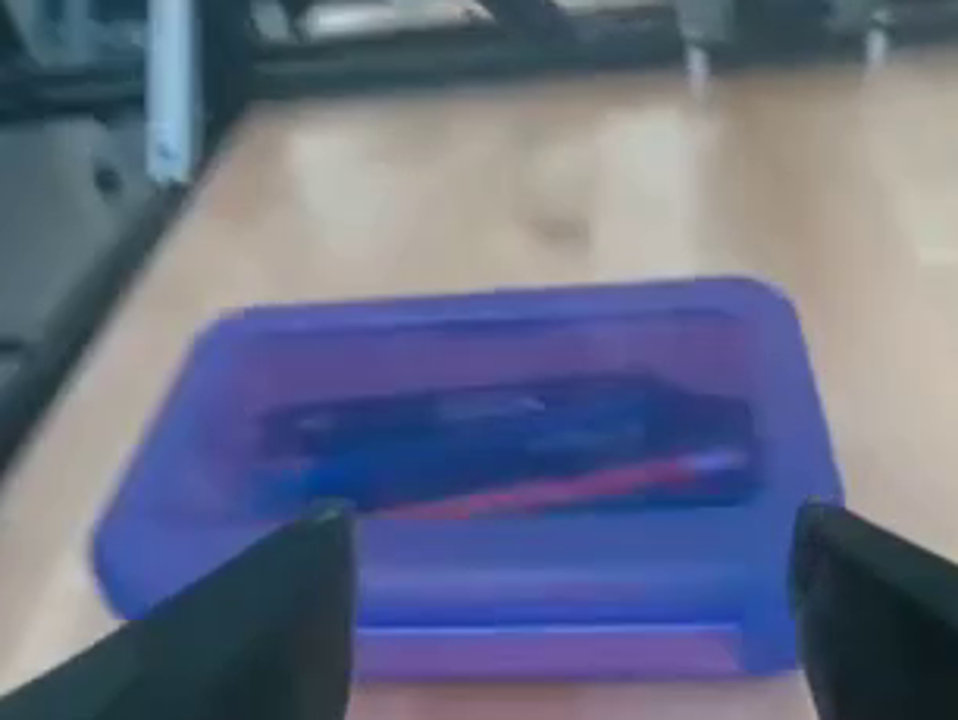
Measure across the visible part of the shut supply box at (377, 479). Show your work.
Real size ≈ 20.0 cm
Endpoints: (119, 482), (836, 476)
Size in the image = sqrt((836 - 119)^2 + (482 - 476)^2) = 717 px
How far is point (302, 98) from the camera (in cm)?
67.7
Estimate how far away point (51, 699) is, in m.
0.06
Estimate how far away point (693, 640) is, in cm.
25.0
